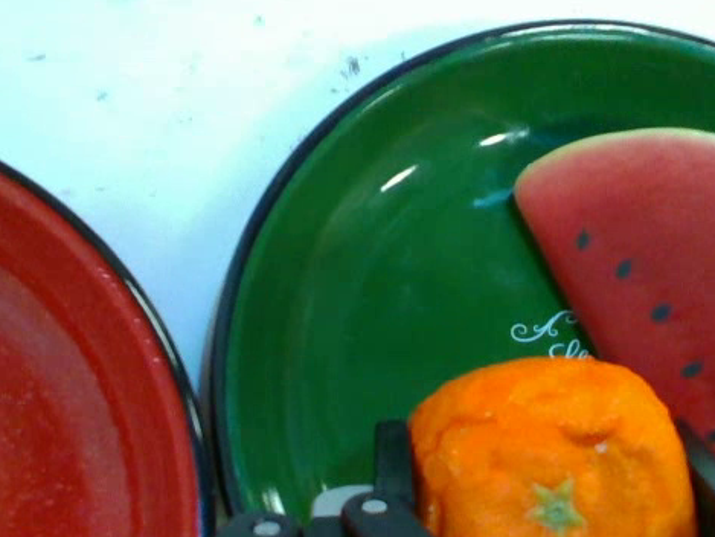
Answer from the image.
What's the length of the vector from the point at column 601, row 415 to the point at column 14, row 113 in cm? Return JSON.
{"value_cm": 22.4}

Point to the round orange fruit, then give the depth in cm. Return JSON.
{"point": [554, 481], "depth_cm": 14.6}

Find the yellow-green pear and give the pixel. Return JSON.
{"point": null}

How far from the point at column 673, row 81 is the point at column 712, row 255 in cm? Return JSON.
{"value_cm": 6.3}

